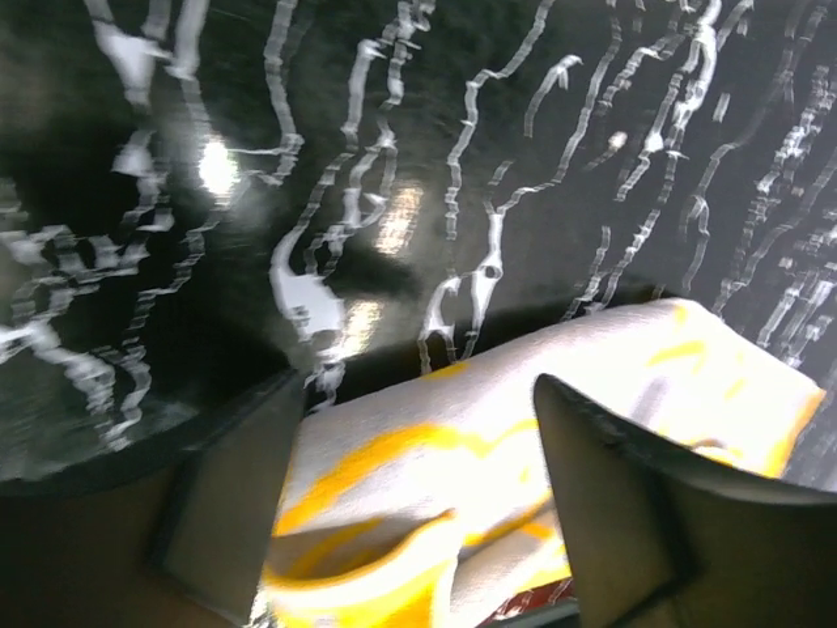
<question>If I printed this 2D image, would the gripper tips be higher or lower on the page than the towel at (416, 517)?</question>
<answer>Higher.</answer>
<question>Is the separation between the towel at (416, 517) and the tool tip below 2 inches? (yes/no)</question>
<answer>No.</answer>
